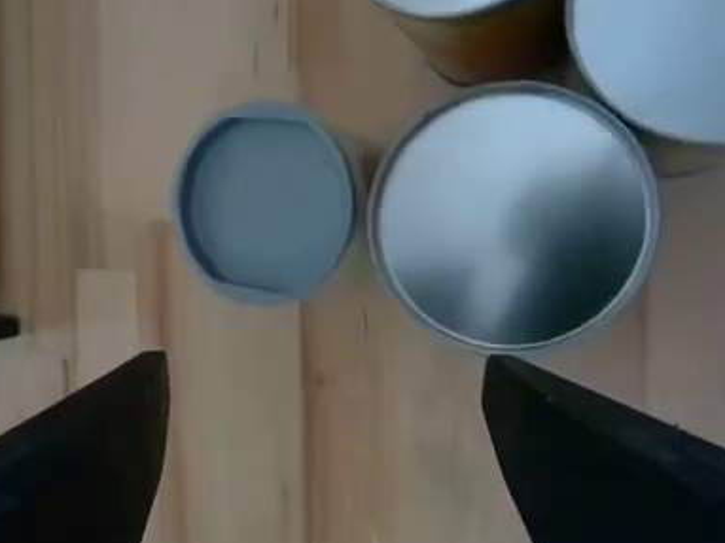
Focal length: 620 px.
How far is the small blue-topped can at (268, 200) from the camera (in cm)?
20.0
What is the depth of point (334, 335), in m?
0.282
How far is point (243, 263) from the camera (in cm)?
20.9
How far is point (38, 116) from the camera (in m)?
0.342
